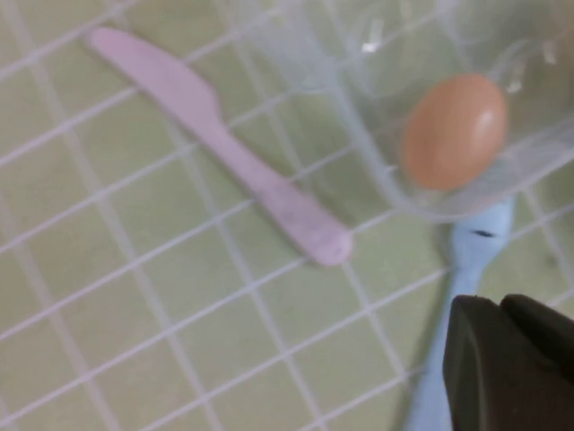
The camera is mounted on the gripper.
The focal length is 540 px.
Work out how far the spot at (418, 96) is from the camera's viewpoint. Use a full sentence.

The distance between the lens and the spot at (418, 96) is 10.8 in.

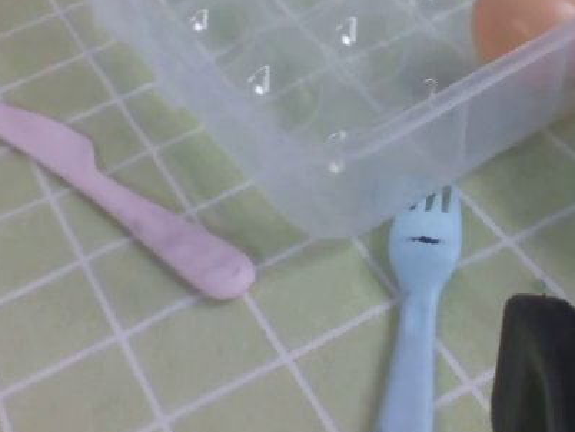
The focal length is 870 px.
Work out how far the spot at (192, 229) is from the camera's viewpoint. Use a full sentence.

The distance between the lens and the spot at (192, 229) is 13.4 in.

